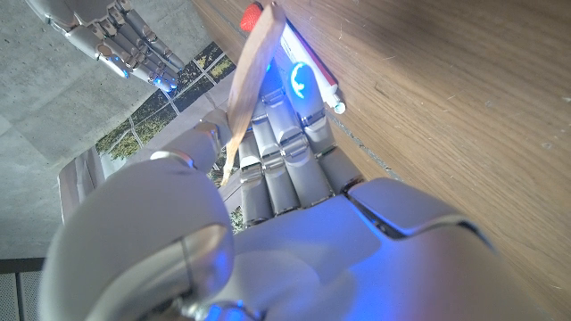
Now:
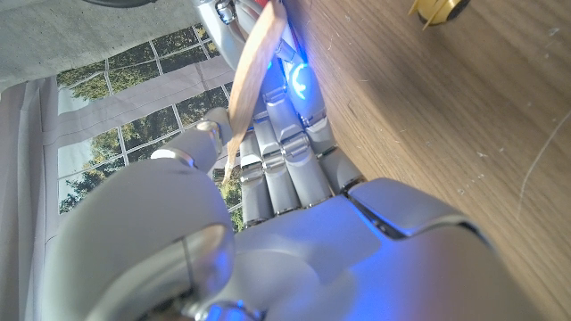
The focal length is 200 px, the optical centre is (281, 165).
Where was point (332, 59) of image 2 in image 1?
[346, 47]
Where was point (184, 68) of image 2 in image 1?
[196, 101]
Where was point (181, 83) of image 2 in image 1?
[198, 116]
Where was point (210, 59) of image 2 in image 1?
[216, 84]
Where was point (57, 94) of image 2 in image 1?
[100, 161]
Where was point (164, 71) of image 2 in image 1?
[180, 110]
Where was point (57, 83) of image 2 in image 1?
[97, 152]
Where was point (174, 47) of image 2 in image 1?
[182, 85]
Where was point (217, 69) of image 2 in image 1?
[225, 91]
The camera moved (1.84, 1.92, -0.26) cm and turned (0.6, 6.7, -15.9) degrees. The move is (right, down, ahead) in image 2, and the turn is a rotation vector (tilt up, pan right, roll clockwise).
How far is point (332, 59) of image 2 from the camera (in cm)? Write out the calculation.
Same point in image 1: (346, 47)
Lens distortion: small, but non-square pixels can throw off triangulation
Depth ≈ 26.8 cm
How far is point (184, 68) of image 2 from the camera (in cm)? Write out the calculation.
Same point in image 1: (196, 101)
Lens distortion: small, but non-square pixels can throw off triangulation
Depth ≈ 82.3 cm
